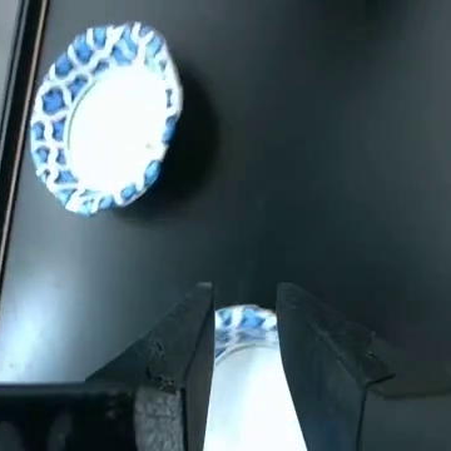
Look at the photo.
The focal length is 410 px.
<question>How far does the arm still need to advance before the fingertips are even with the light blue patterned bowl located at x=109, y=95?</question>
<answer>The light blue patterned bowl located at x=109, y=95 is 35.3 cm ahead.</answer>
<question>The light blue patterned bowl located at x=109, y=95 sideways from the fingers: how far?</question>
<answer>It's 11.7 cm to the left.</answer>
